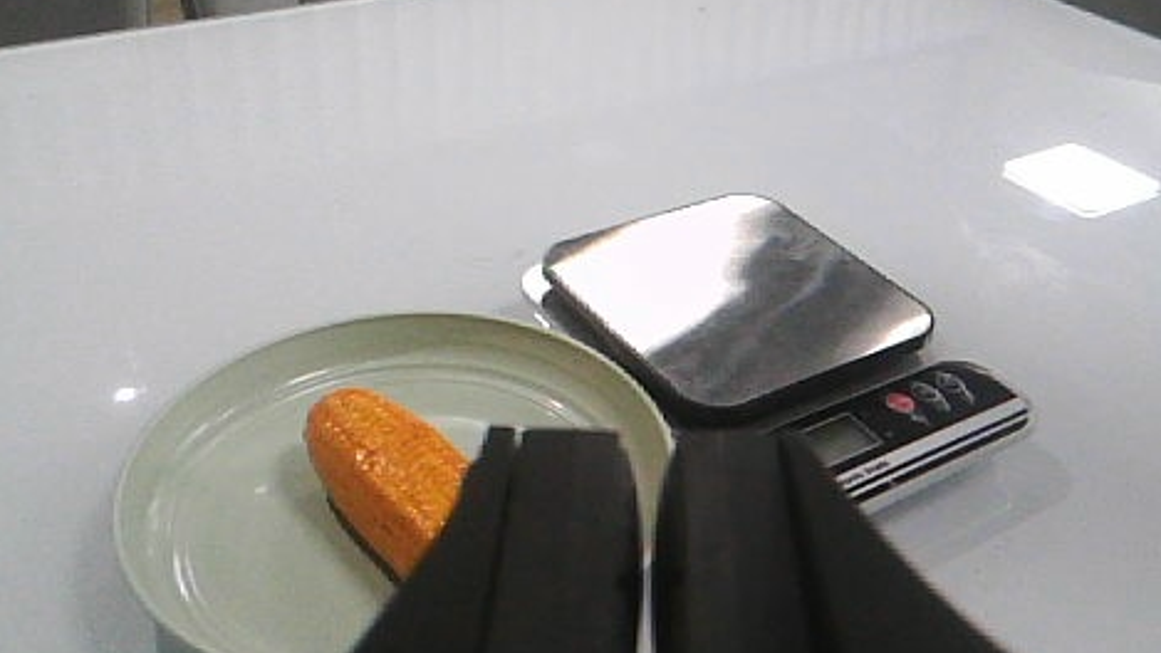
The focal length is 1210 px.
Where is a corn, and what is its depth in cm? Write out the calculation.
Location: (384, 463)
Edges: (336, 514), (427, 423)
Size in pixels = √((427 − 336)² + (514 − 423)²) = 129 px
Actual size ≈ 4.3 cm
Distance from the camera = focal length × actual size ÷ size in pixels = 1210 × 4.3 ÷ 129 = 40.3 cm
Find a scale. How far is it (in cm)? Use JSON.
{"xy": [731, 300], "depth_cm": 53.6}
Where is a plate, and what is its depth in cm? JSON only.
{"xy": [231, 545], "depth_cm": 43.0}
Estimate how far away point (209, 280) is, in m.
0.595
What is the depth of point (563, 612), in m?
0.085
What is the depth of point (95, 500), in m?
0.458
